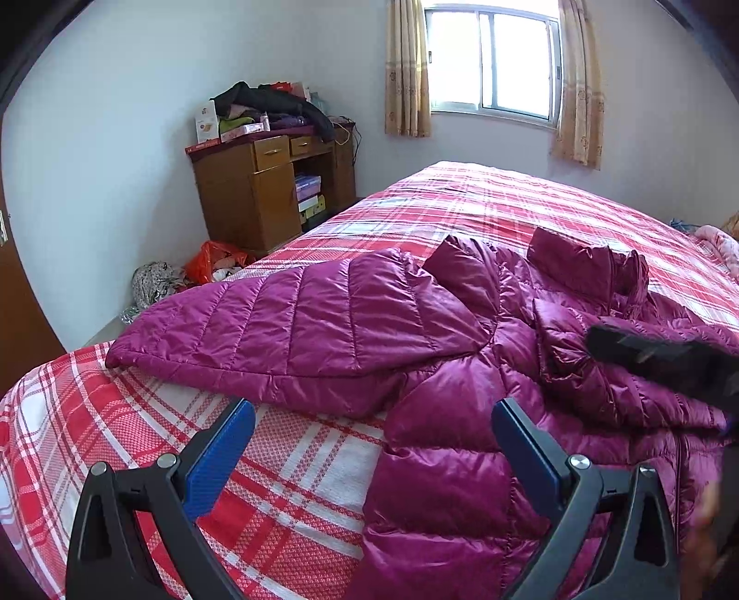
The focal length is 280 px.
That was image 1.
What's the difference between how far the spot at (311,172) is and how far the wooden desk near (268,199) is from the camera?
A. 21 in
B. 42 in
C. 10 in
A
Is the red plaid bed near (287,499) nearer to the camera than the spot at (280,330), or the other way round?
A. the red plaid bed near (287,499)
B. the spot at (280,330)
A
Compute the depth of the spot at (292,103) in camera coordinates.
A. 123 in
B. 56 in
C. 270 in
B
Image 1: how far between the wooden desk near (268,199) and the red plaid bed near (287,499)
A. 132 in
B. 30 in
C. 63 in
C
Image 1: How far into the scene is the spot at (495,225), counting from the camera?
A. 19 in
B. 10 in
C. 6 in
A
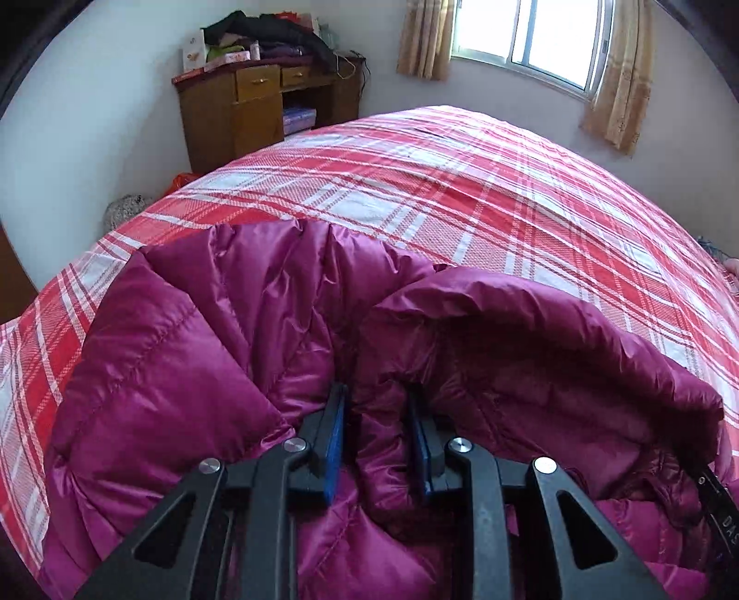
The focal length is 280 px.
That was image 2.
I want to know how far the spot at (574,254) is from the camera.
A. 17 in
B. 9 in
B
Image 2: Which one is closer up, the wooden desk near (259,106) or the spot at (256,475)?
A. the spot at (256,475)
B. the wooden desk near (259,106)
A
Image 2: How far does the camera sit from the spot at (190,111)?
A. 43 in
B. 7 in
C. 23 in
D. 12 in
A
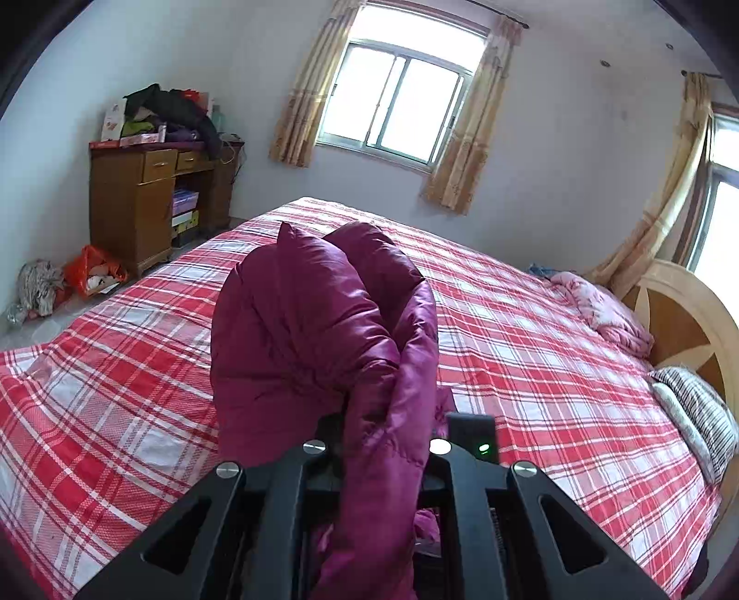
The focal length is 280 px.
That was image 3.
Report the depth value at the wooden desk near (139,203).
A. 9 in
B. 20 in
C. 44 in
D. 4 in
C
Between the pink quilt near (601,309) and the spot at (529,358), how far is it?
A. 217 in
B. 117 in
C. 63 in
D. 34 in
D
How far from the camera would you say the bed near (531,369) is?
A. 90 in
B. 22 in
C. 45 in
B
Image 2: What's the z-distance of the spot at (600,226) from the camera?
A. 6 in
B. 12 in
B
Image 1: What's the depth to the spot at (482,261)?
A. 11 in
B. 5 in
A
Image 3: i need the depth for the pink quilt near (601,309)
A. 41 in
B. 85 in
A
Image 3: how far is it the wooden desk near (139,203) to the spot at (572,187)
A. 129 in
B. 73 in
A
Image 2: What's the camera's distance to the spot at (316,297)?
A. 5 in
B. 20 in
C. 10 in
A
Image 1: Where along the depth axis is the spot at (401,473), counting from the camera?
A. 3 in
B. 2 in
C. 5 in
C
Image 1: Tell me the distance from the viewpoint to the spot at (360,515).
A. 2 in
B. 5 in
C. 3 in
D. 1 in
B
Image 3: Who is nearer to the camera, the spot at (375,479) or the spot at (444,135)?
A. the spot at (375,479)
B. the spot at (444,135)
A
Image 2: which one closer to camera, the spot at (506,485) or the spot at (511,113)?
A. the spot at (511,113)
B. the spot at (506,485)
B
